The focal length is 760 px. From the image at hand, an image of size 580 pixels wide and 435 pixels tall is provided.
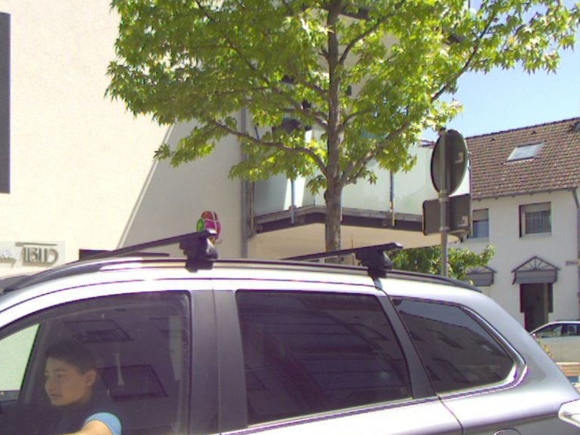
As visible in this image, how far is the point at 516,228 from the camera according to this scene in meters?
31.2

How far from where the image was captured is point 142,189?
35.4 feet

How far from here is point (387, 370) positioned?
14.5 feet

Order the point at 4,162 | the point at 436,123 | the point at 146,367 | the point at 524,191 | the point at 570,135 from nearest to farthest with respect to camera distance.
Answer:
the point at 146,367
the point at 436,123
the point at 4,162
the point at 524,191
the point at 570,135

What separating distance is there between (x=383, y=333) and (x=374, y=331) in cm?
5

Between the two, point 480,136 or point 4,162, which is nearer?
point 4,162

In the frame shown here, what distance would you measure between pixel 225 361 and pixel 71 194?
8.02 m

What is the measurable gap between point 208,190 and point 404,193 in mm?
2951

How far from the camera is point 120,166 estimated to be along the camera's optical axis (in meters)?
10.6

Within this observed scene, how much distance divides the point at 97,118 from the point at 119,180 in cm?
88

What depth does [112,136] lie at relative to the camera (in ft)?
34.6

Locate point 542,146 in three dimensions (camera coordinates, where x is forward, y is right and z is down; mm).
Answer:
(32887, 10033, -2661)

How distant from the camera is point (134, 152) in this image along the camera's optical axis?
35.4 feet

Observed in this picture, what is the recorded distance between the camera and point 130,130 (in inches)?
425

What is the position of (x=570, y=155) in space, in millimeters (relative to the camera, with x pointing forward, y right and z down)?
(31078, 10527, -2166)

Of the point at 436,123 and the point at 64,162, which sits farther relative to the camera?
the point at 64,162

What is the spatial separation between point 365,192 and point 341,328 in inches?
280

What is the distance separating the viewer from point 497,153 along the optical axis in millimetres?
33958

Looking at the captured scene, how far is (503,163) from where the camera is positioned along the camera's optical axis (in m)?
32.7

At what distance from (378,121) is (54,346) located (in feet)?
21.4

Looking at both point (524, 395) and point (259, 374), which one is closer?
point (259, 374)

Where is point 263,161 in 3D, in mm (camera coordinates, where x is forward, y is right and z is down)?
(7894, -299, -546)

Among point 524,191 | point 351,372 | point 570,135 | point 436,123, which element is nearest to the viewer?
point 351,372
